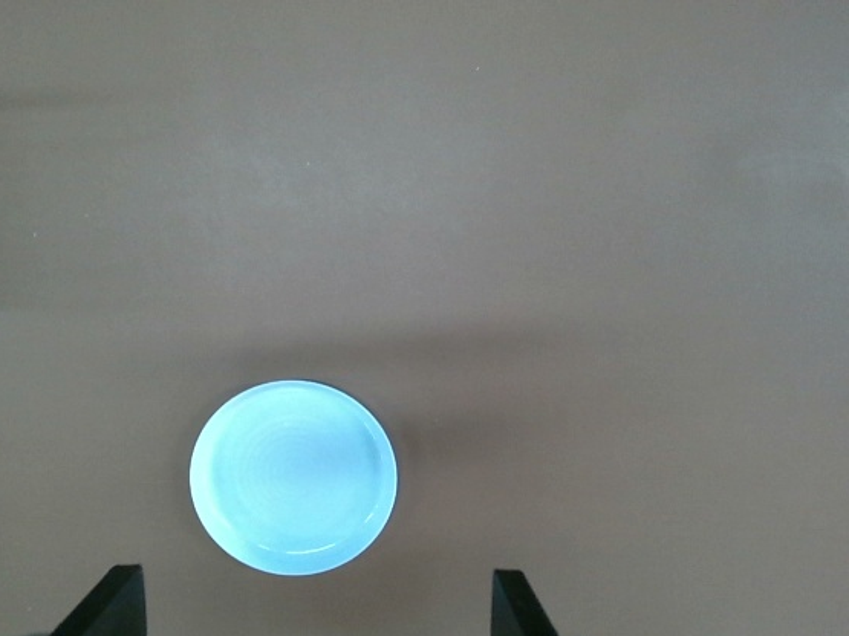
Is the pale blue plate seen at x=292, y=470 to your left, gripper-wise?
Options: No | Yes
Yes
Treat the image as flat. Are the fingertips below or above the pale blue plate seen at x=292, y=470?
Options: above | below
below
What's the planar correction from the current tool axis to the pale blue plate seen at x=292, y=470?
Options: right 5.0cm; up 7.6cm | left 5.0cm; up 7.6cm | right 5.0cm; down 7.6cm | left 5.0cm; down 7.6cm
left 5.0cm; down 7.6cm
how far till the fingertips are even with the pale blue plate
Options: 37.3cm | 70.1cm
37.3cm
